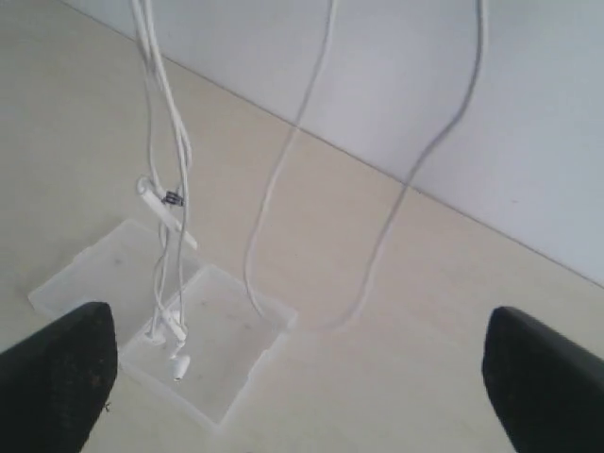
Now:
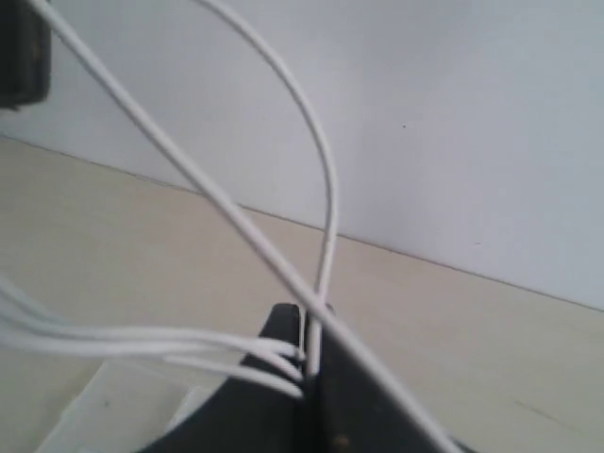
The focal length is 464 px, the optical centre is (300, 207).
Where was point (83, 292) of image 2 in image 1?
[112, 159]
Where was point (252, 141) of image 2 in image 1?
[312, 48]
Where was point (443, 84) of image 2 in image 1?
[538, 22]
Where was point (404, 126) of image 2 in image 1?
[480, 62]
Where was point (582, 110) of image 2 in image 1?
out of view
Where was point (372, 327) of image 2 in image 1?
[391, 259]
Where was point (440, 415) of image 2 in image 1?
[442, 350]
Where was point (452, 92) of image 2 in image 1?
[545, 32]
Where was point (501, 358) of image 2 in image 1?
hidden
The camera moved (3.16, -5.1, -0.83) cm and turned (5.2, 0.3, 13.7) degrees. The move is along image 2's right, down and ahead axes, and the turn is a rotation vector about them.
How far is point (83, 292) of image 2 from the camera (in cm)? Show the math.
Same point in image 1: (112, 159)
Lens distortion: small
With the camera's turn undone = (112, 159) rotated by (-5.2, -0.3, -13.7) degrees = (108, 247)
Parallax in y = 247 - 292 = -45 px
Pixels from centre = 247 - 207 = 40 px
Depth = (focal length × move down - pixels from centre × move ahead) / parallax = (464 × (-5.1) - 40 × (-0.83)) / (-45) = (-2366.4 - (-33.2)) / (-45) = -2333.2 / (-45) = 51.8 cm
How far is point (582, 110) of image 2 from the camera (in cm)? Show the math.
Same point in image 1: out of view, so can't triangulate
Depth ≈ 37.5 cm
